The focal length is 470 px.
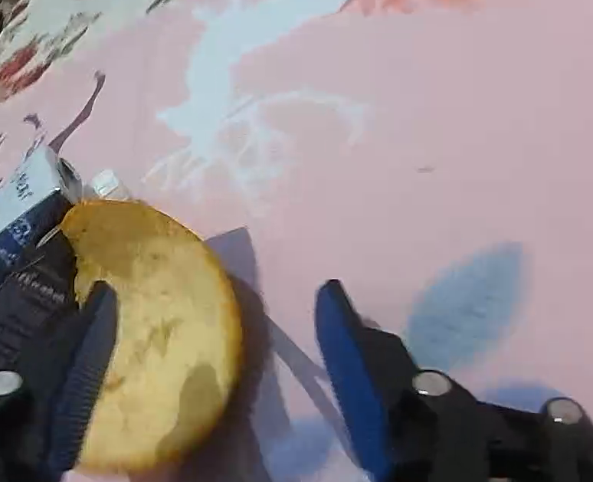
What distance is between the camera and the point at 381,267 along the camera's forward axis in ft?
0.474

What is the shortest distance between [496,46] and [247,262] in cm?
13.1

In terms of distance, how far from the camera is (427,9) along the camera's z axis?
0.646 ft

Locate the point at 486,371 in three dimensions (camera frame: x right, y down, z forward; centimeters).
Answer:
(5.1, 3.5, 11.6)

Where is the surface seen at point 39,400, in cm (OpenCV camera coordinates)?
(-4.3, 2.9, 7.0)

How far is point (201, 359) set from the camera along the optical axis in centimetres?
13.5

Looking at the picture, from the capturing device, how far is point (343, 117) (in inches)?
7.23

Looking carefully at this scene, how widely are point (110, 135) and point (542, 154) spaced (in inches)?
8.82

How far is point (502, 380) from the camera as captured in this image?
112 millimetres

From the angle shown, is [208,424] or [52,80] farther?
[52,80]

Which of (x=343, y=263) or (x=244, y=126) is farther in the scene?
(x=244, y=126)

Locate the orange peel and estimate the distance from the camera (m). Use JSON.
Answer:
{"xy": [163, 334], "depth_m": 0.141}

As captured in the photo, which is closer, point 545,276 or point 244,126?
point 545,276

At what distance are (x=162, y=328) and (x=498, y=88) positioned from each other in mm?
144

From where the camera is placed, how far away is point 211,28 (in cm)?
27.4

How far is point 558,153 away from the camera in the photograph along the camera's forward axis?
135 millimetres

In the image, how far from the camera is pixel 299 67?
0.214 metres
